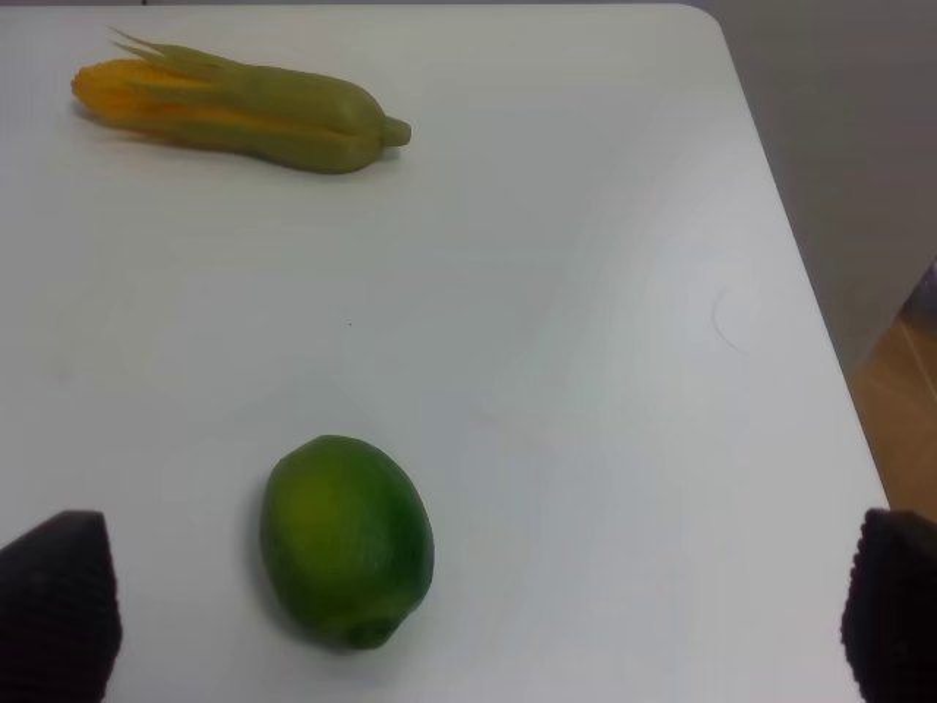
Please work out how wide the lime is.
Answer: Somewhere near 6.2 cm.
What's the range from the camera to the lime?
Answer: That's 31.9 cm.
